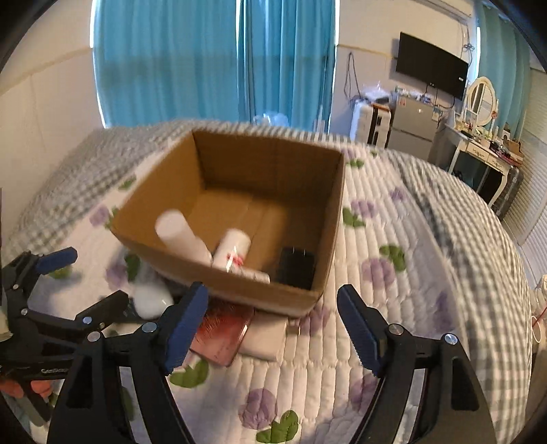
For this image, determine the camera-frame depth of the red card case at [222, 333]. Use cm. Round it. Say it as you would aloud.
nineteen centimetres
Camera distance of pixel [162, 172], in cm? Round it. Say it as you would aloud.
twenty-four centimetres
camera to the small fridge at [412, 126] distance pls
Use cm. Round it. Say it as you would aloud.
one hundred twenty-seven centimetres
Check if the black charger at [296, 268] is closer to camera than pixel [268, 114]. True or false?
true
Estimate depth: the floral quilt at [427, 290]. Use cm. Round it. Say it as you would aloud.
seventeen centimetres
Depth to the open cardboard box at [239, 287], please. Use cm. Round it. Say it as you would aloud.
seventeen centimetres
